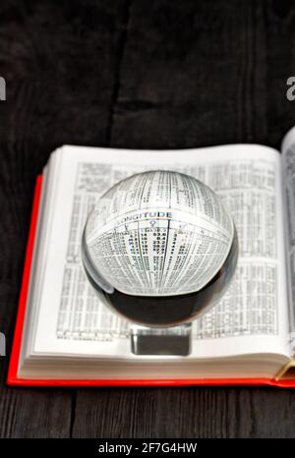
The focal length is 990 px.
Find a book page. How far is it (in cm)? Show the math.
Position in the image: (244, 295)
Edge pixels: (45, 273), (281, 236)
Apparent span = sqrt((281 - 45)^2 + (273 - 236)^2) = 239 px
Real span ≈ 14.1 cm
Depth = focal length * real span / apparent span = 990 * 14.1 / 239 = 58.4 cm
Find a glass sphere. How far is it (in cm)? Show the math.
Position in the image: (160, 249)
Edge pixels: (111, 188), (207, 308)
Apparent span = sqrt((207 - 111)^2 + (308 - 188)^2) = 154 px
Real span ≈ 7.9 cm
Depth = focal length * real span / apparent span = 990 * 7.9 / 154 = 50.8 cm
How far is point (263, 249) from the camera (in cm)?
58.7
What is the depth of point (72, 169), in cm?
62.8
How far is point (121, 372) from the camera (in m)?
0.563
